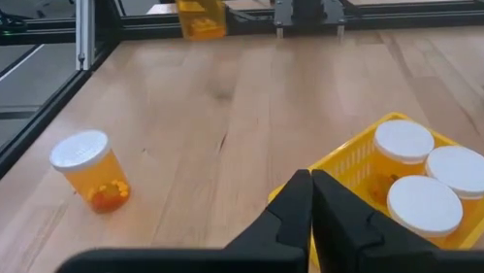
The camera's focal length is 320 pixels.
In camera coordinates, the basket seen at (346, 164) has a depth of 0.268 m.
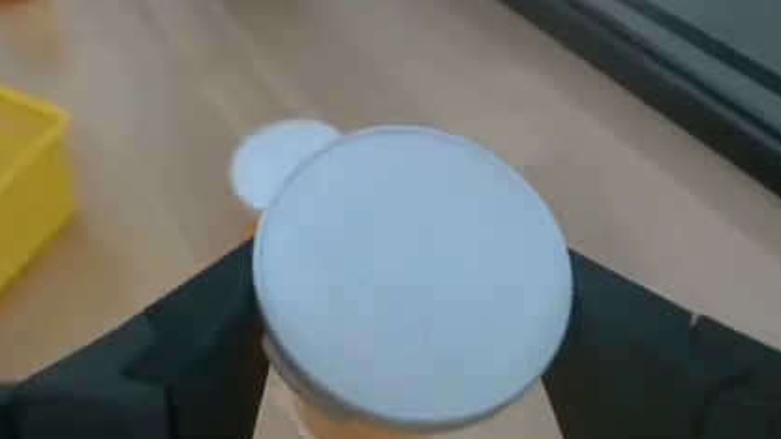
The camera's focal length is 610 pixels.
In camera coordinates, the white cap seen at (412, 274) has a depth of 0.088 m.
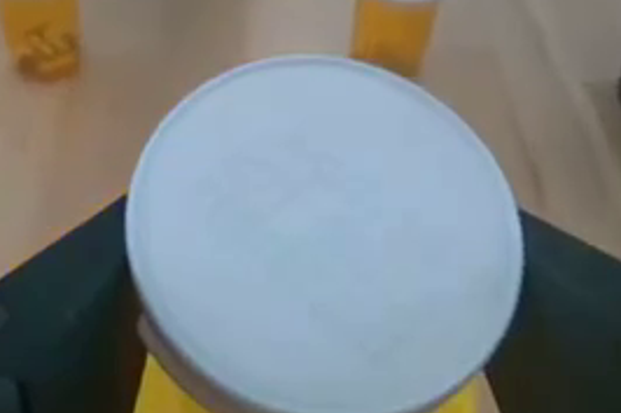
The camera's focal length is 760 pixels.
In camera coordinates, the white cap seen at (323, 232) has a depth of 0.088 m.
